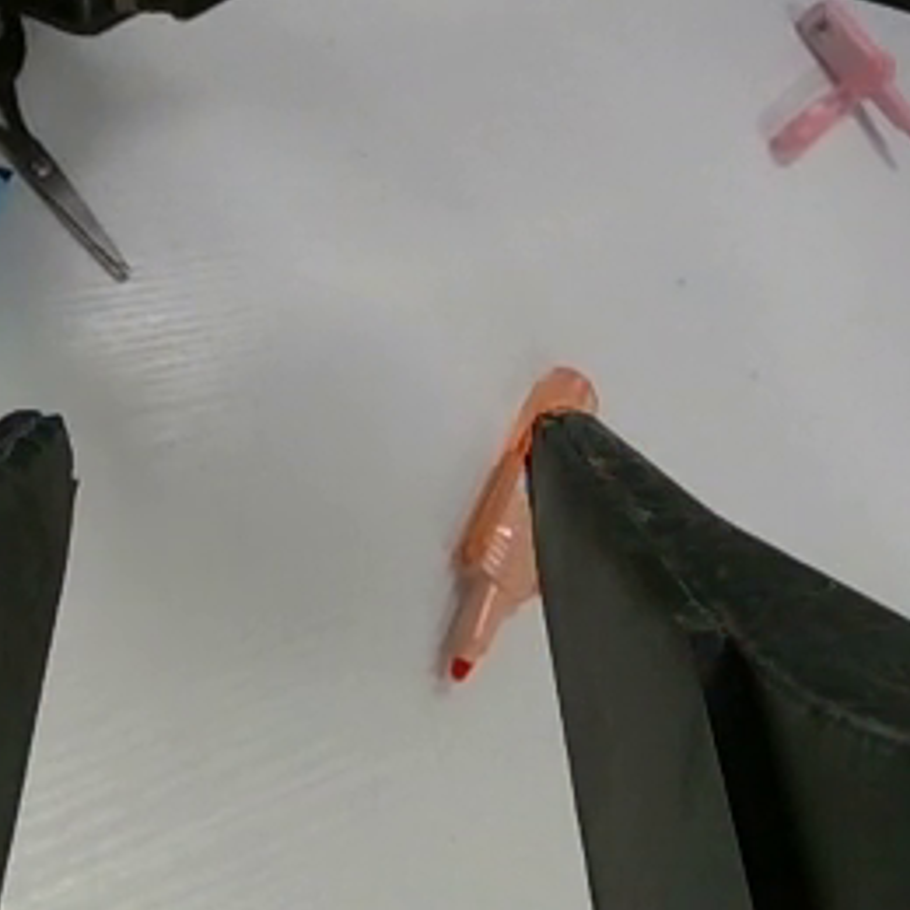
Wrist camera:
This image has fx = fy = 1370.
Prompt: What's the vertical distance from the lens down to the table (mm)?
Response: ~328 millimeters

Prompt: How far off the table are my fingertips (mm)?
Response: ~205 millimeters

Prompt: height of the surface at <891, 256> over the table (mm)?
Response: ~0 millimeters

